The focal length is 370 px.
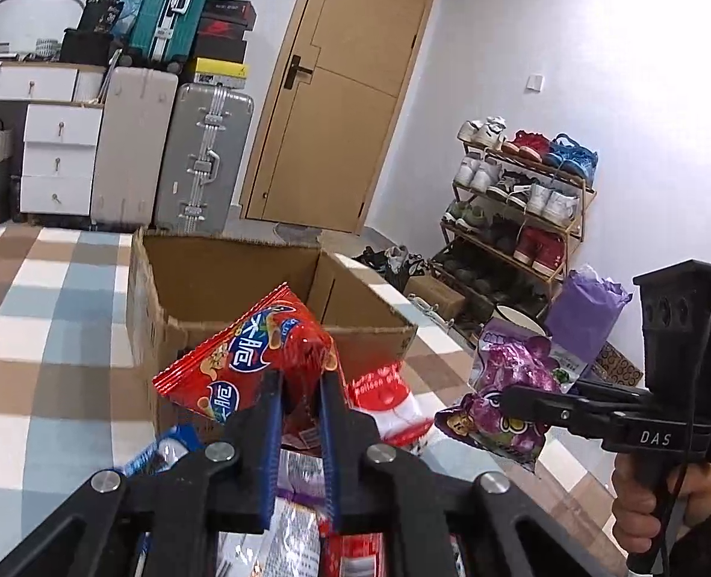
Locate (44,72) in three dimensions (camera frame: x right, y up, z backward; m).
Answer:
(-1.519, 1.119, -1.121)

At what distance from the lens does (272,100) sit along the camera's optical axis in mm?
2390

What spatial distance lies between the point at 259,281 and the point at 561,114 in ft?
7.58

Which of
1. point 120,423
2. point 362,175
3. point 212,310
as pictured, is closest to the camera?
point 120,423

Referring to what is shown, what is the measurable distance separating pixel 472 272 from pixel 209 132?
5.613 feet

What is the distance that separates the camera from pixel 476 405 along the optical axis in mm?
201

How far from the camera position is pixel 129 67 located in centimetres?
141.3

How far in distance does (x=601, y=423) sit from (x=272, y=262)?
0.41 m

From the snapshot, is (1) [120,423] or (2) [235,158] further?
(2) [235,158]

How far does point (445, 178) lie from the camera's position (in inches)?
105.41

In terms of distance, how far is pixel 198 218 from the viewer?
1.98 m

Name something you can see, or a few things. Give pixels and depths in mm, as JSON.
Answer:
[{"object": "shoe rack", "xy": [516, 197], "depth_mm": 1841}, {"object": "wooden door", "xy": [347, 76], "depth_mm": 2574}, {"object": "open cardboard box", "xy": [215, 293], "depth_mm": 437}, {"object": "red chip bag", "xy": [245, 359], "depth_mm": 131}]

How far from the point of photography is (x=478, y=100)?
239.9 cm

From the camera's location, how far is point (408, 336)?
0.38m

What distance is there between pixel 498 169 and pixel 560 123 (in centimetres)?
57.5

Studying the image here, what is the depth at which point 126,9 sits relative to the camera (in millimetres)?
1350

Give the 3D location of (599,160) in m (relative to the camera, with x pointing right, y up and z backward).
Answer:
(1.459, 0.723, -1.725)

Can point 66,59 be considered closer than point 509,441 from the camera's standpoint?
No
